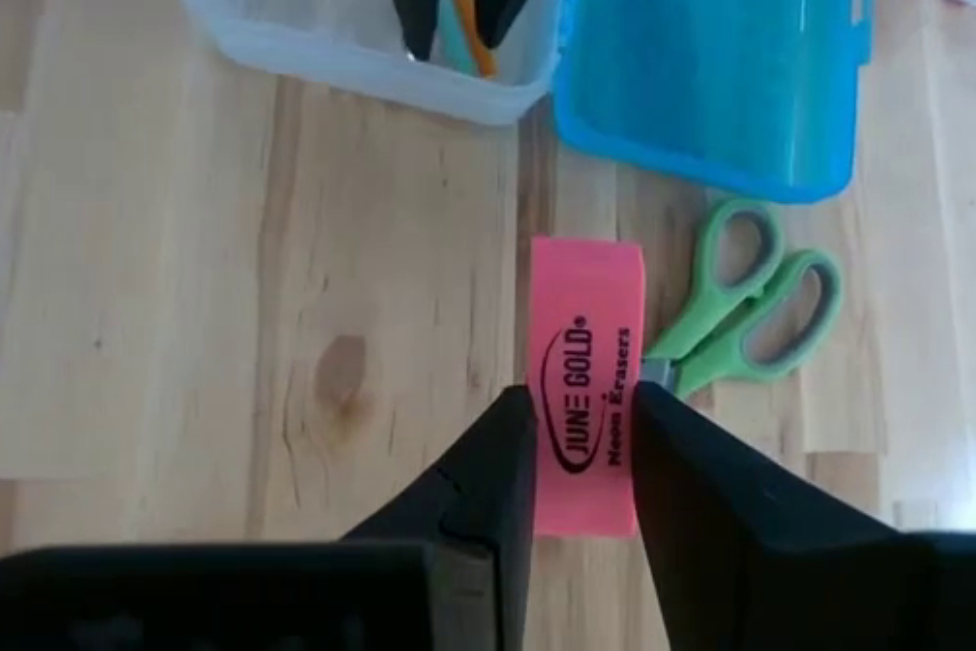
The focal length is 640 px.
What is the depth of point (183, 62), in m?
0.242
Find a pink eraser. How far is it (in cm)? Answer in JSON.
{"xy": [587, 371], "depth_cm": 10.0}
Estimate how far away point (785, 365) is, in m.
0.273
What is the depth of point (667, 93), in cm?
28.8
